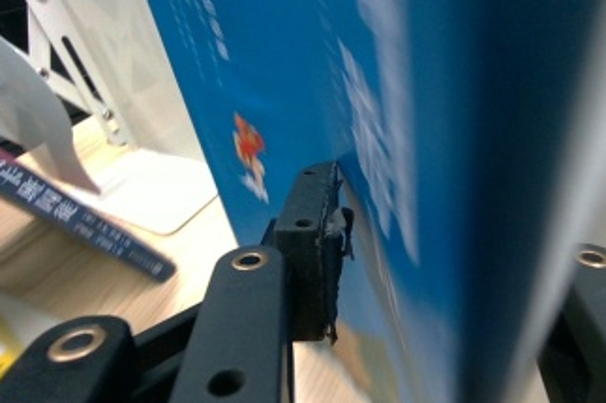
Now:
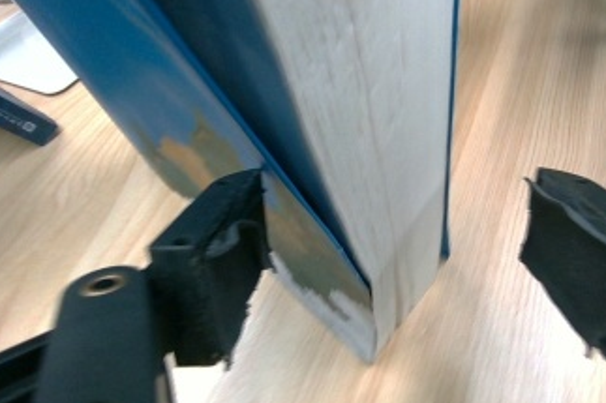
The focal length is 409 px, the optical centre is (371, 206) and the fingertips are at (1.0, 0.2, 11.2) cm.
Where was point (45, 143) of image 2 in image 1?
[164, 281]
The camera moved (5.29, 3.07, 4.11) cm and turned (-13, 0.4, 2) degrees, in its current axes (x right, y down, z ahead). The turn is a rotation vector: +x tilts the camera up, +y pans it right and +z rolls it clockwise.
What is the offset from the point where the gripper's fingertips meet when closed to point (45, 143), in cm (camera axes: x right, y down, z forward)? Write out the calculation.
Match in image 1: (164, 281)
Lens distortion: small
With the camera's turn undone = (164, 281) rotated by (13, -0.4, -2) degrees = (165, 195)
Shift in x = 165 − 45 = 120 px
Pixels from centre = 165 − 371 = -206 px
Depth = (focal length × move right − pixels from centre × move ahead) ÷ shift = (409 × 5.29 − (-206) × 4.11) ÷ 120 = (2163.61 − (-846.66)) ÷ 120 = 3010.27 ÷ 120 = 25.1 cm
Right of the camera ≈ -20.3 cm
Down from the camera ≈ -3.9 cm
From the fingertips = (right, down, depth) − fingertips = (-20.3, -3.9, 25.1) − (1.0, 0.2, 11.2) = (-21.3, -4.1, 13.9) cm
Would closing now pinch that exact spot? no
